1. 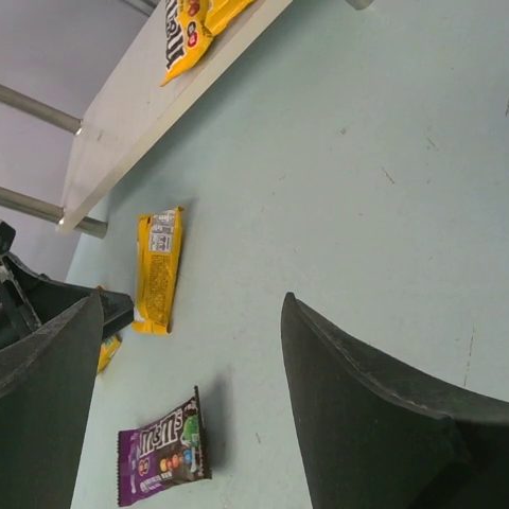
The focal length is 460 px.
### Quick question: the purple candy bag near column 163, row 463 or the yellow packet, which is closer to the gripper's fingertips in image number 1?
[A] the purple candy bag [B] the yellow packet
A

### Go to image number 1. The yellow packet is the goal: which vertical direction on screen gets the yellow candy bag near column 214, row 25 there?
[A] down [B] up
A

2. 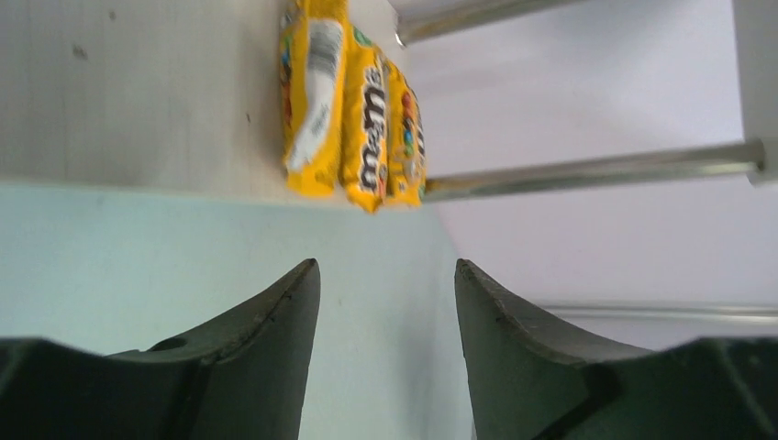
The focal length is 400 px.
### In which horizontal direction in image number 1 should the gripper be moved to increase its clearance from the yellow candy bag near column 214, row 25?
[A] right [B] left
B

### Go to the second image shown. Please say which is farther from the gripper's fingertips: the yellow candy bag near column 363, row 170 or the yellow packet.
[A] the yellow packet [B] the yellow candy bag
A

